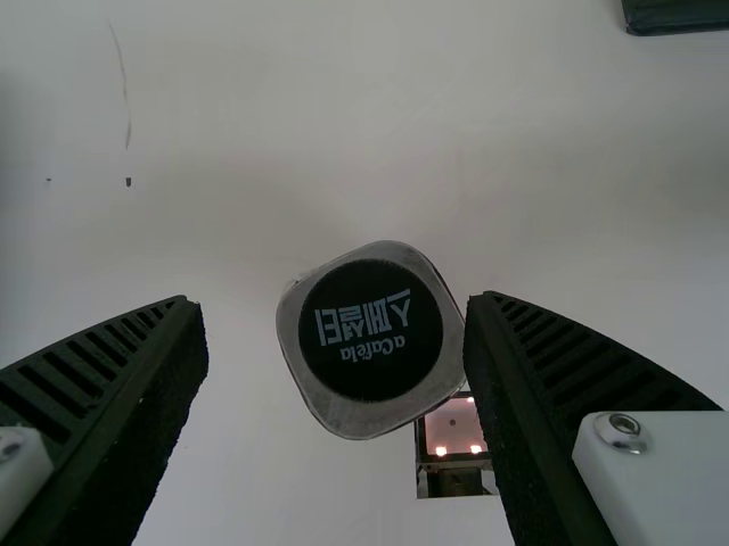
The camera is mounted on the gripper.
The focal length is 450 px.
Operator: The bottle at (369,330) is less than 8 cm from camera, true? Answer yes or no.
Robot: no
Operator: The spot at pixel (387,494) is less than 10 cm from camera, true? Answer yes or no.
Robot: no
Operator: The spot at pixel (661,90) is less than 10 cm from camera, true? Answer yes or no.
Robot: no
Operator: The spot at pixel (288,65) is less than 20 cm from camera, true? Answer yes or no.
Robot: no
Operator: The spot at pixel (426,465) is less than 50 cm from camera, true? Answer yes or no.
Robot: yes
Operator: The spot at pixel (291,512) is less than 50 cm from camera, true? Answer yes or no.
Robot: yes
